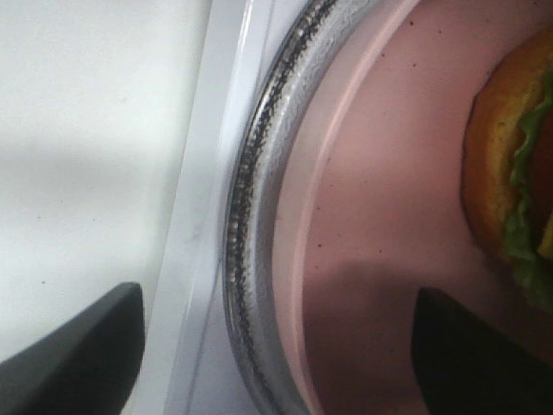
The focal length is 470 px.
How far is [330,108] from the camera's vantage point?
0.117 m

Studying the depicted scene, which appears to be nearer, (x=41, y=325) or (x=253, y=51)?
(x=253, y=51)

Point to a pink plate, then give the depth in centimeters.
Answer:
(389, 224), 16.9 centimeters

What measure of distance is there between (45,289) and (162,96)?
82 mm

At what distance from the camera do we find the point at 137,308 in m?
0.111

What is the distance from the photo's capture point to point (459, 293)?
0.191 meters

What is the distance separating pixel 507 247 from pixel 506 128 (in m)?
0.042

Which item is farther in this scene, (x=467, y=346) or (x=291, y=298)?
(x=291, y=298)

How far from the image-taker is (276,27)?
0.461ft

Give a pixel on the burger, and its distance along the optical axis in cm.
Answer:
[527, 175], 16.1 cm

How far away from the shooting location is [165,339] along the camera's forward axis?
0.527 feet

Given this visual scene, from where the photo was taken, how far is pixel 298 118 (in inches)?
5.39

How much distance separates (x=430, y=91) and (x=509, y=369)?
0.107 meters

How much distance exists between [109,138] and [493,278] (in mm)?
161

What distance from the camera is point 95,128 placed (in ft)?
0.554

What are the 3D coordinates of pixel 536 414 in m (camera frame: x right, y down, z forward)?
(0.039, 0.031, 0.072)

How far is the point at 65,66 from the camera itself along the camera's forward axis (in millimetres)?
159

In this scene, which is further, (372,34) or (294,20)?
(294,20)

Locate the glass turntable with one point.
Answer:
(251, 232)

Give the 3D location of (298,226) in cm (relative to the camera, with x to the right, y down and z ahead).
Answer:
(0.5, 0.5, 11.8)
